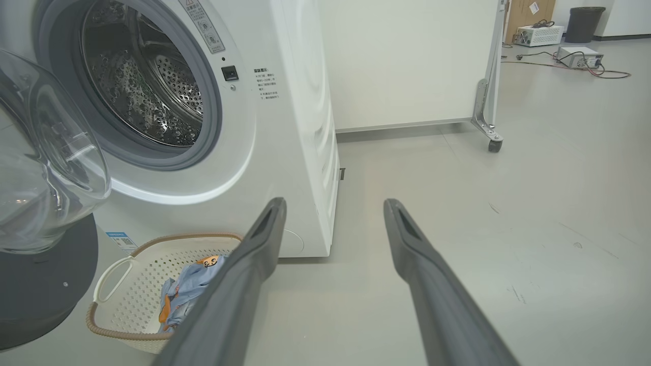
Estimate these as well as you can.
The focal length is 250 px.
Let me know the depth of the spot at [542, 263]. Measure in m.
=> 0.530 m
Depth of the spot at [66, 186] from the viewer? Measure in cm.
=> 31.2 cm
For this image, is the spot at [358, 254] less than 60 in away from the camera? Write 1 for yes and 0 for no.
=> 1
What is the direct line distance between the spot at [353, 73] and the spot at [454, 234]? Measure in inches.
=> 25.3 in
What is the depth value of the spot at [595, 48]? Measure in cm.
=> 193.6 cm
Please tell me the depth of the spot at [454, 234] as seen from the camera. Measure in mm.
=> 637 mm
